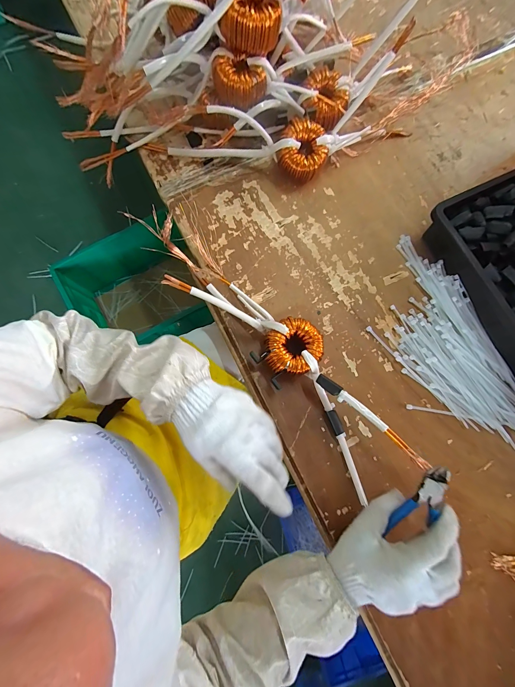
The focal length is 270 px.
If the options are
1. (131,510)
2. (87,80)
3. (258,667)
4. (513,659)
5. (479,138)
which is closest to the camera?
(131,510)

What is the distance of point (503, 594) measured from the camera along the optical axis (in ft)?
1.111

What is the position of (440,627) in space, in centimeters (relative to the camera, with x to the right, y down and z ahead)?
(22.7, 35.3, 33.8)

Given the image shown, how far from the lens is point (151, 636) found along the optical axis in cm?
23.1

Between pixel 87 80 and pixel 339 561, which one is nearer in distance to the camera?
pixel 339 561

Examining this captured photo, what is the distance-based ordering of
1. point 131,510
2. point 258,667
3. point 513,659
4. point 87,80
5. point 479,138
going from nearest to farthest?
point 131,510
point 258,667
point 513,659
point 87,80
point 479,138

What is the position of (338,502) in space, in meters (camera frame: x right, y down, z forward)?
(0.110, 0.215, 0.369)

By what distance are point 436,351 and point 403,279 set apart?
4.77 inches

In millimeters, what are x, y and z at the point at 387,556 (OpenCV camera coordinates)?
(134, 219, 279)

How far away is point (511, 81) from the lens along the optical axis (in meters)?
0.495

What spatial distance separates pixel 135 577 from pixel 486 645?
427 millimetres

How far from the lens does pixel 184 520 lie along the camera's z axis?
16.71 inches

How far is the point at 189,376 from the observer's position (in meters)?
0.295

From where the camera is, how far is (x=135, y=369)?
30.6 centimetres

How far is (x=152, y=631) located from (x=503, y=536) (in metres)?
0.430

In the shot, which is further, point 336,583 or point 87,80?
point 87,80

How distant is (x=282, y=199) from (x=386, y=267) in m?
0.202

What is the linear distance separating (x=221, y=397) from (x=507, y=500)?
1.339 feet

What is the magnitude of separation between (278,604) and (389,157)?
65.2 cm

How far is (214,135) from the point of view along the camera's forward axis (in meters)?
0.465

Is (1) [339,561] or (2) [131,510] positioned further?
(1) [339,561]

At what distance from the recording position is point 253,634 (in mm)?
308

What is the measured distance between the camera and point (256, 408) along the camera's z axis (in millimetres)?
328
